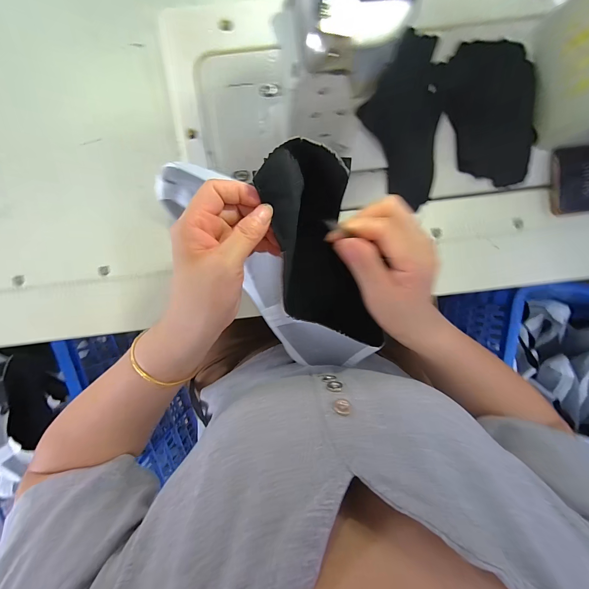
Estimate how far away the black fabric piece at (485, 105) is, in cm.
31.4
